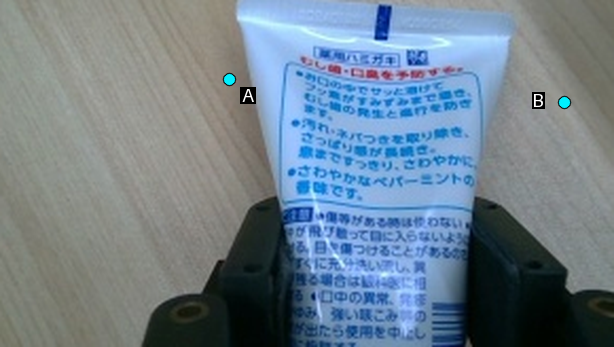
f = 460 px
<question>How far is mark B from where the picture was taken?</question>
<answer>11 cm</answer>
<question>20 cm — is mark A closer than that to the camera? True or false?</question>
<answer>true</answer>
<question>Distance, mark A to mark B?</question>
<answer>8 cm</answer>
